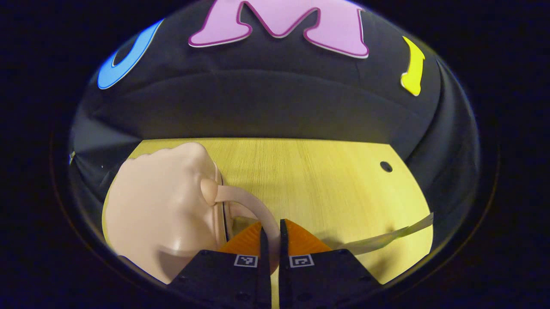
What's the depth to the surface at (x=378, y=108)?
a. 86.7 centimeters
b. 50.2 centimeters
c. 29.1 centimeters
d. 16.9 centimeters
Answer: c.
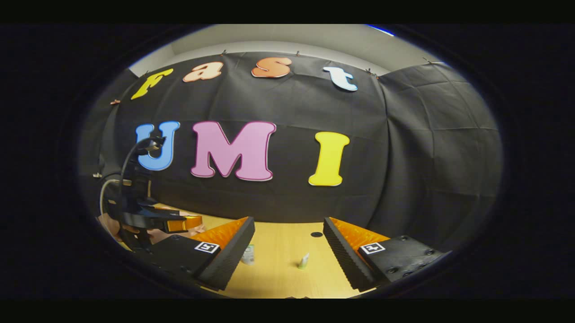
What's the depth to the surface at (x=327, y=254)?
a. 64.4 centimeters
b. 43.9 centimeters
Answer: b.
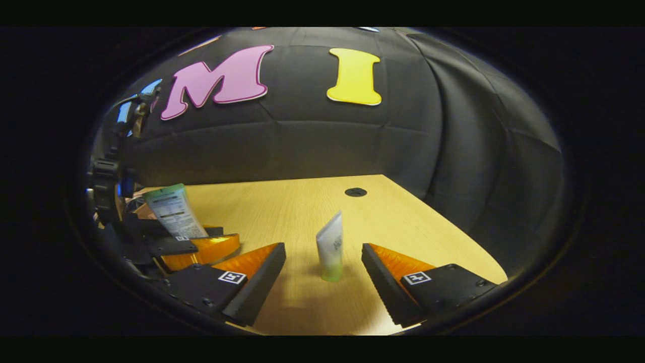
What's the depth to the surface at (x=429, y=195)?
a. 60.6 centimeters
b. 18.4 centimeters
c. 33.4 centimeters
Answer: a.
